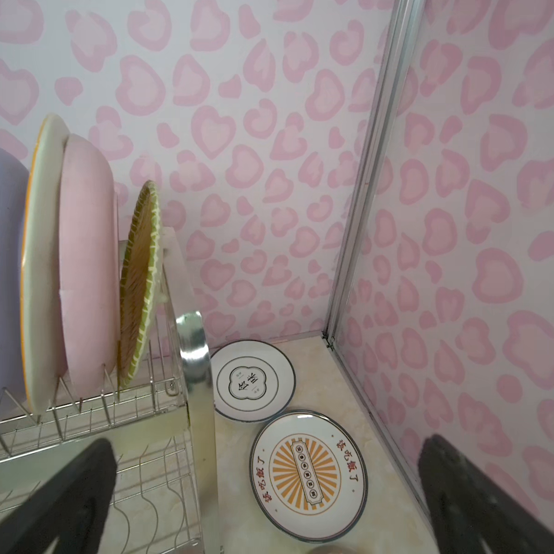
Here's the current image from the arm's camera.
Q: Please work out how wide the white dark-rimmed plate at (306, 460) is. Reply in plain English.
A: I'd say 19.2 cm.
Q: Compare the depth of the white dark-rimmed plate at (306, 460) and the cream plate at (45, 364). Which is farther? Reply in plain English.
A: Probably the white dark-rimmed plate.
